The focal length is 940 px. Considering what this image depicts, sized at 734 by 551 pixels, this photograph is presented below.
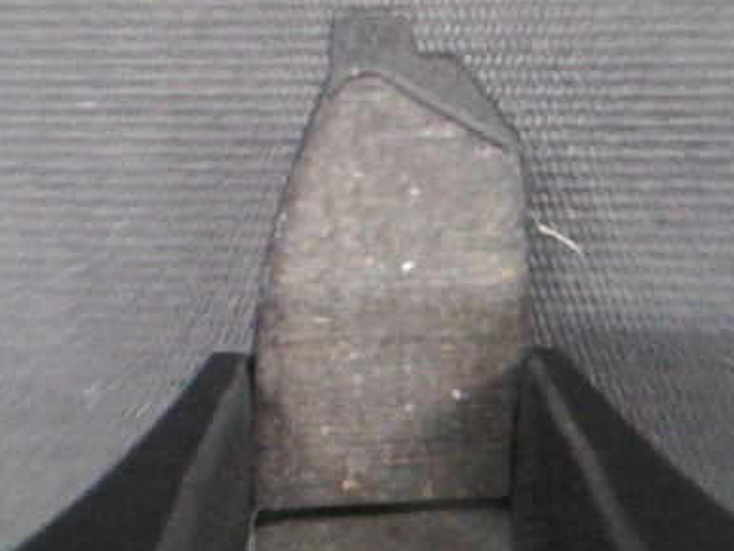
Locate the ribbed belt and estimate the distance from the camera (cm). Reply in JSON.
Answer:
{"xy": [31, 149], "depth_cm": 16.1}

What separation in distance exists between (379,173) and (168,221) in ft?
0.168

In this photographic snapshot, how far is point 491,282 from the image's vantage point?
0.411 ft

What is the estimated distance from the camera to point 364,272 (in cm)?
12.6

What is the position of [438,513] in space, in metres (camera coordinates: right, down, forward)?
(0.010, 0.034, 0.139)

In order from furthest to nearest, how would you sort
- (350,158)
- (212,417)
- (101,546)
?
(350,158), (212,417), (101,546)

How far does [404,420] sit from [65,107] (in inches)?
3.13

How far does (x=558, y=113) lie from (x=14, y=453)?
0.356 ft

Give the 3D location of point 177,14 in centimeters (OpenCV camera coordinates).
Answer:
(-3.2, -4.4, 15.6)

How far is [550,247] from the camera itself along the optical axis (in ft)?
0.500

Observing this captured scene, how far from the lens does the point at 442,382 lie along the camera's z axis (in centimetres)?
12.8

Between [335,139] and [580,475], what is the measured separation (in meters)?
0.058

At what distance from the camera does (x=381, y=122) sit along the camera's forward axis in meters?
0.121

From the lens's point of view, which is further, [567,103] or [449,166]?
[567,103]

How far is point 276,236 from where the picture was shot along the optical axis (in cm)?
13.4

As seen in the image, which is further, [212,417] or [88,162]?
[88,162]

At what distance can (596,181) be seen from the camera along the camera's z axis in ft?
0.490

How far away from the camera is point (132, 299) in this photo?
16.2cm
